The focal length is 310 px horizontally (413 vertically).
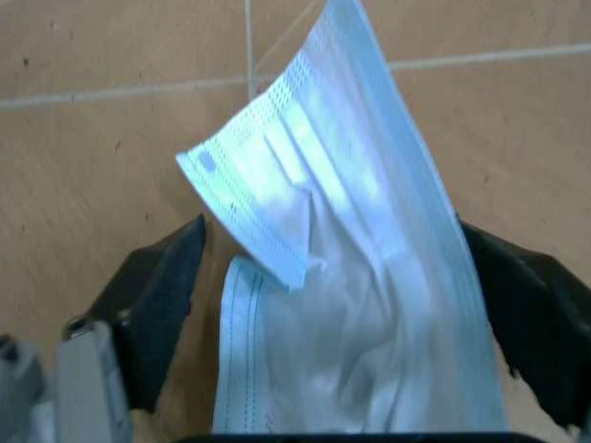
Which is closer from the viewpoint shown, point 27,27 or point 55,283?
point 55,283

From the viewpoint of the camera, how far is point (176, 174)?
0.570ft

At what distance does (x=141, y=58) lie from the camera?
199 mm

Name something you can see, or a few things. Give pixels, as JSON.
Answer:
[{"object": "pale blue face mask", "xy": [351, 282]}]

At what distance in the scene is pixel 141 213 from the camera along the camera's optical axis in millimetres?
167

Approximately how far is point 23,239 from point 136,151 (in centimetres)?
6.6

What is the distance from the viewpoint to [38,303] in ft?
0.500

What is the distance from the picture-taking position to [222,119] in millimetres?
184

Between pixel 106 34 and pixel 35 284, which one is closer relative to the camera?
pixel 35 284

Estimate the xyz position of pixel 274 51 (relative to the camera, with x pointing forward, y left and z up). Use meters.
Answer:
(0.199, 0.013, 0.082)

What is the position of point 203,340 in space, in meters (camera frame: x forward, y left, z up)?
(0.156, 0.046, -0.045)

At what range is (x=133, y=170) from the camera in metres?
0.175

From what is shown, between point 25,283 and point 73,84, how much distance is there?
96 millimetres

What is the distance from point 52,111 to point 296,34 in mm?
155

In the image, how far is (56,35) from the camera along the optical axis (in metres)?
0.206

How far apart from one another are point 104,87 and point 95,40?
31mm

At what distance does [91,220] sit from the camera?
166 mm
